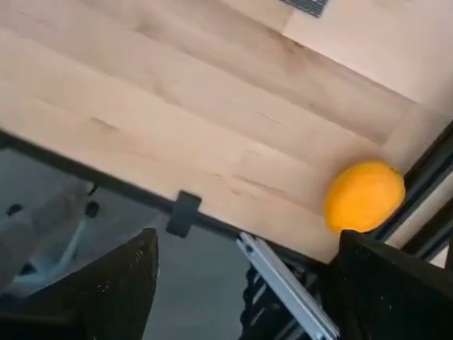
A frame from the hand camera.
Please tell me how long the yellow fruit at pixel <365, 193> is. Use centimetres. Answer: About 7.5 cm
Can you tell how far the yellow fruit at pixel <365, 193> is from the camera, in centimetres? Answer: About 28.2 cm
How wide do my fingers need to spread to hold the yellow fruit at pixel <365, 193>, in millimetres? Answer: About 54 mm
